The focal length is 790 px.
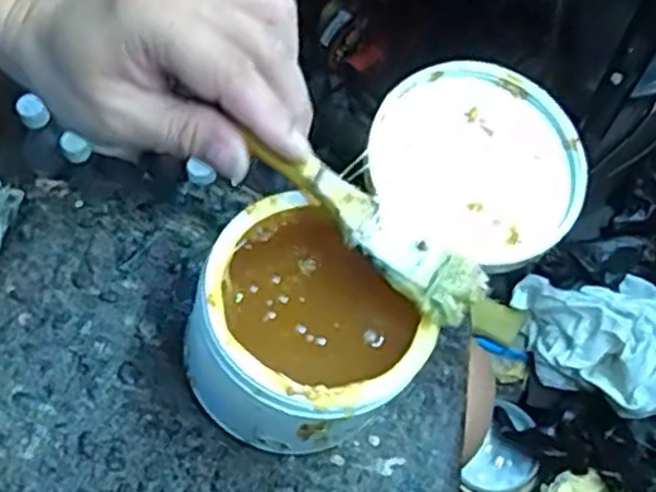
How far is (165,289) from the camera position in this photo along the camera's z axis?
16.48 inches

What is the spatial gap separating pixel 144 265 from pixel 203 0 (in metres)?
0.144

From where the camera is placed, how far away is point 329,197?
1.147 feet

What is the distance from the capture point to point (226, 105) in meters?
0.334

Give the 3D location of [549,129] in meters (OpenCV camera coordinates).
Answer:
(0.112, -0.058, 0.418)

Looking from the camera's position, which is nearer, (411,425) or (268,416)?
(268,416)

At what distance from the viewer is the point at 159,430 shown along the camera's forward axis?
38.0 centimetres

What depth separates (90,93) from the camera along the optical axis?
0.336m

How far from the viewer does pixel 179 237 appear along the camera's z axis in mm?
434

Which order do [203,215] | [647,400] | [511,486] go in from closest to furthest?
[203,215], [647,400], [511,486]

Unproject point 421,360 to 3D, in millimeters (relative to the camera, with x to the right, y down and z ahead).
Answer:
(41, 51, 345)

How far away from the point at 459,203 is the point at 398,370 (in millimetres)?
103

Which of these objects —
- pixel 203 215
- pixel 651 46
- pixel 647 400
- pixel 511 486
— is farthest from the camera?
pixel 511 486

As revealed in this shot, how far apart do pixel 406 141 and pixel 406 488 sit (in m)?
0.177

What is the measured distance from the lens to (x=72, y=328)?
39.4 cm

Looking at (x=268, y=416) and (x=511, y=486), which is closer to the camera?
(x=268, y=416)

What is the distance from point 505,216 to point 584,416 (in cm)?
44.8

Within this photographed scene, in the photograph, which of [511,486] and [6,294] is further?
[511,486]

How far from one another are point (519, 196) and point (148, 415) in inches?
8.41

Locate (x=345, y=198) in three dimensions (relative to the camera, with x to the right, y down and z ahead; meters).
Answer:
(0.007, -0.019, 0.350)

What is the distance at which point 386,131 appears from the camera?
41.3 centimetres

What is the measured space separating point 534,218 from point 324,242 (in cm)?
10.5

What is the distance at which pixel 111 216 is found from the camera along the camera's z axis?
16.78 inches
